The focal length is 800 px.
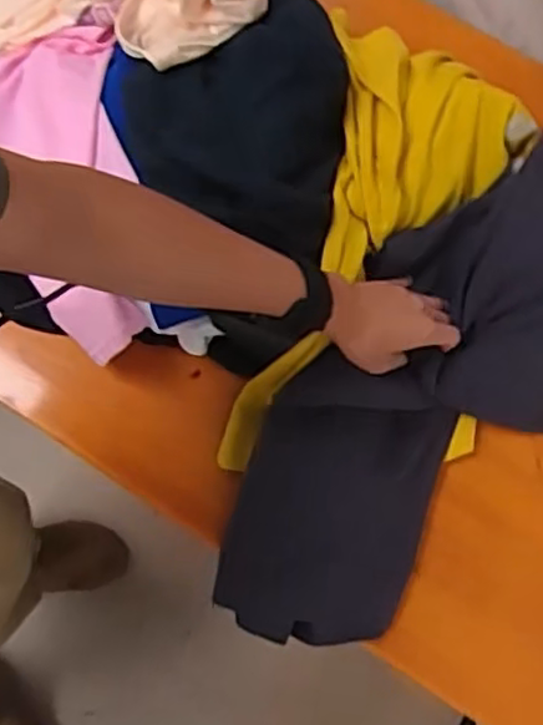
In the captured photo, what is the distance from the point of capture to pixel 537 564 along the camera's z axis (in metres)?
0.74

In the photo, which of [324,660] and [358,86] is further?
[324,660]

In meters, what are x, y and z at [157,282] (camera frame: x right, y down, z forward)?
(-0.071, -0.051, 0.499)

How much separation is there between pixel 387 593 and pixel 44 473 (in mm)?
800

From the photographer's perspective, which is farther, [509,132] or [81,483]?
[81,483]

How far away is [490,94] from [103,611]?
106.8cm

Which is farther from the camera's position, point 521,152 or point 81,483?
point 81,483

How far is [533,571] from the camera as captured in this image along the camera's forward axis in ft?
2.42

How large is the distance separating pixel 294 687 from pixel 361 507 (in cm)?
79.8

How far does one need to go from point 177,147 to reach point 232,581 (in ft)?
1.20

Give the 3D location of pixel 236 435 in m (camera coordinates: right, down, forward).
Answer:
(-0.031, 0.063, 0.707)

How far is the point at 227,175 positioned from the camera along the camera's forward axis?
0.61m

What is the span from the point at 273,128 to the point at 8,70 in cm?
27.5

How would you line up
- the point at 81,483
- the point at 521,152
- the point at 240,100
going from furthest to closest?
the point at 81,483, the point at 521,152, the point at 240,100

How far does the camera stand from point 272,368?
27.05 inches

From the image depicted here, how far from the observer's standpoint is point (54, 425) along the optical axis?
0.71 meters

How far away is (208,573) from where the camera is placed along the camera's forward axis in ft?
4.55

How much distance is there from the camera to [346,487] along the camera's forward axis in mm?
690

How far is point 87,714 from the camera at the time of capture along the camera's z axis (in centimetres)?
136.0

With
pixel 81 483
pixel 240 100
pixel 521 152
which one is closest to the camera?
pixel 240 100

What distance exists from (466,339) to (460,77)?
0.753ft

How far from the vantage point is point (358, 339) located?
61.7 cm

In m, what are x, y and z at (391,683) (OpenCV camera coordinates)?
(0.195, 0.519, 1.357)
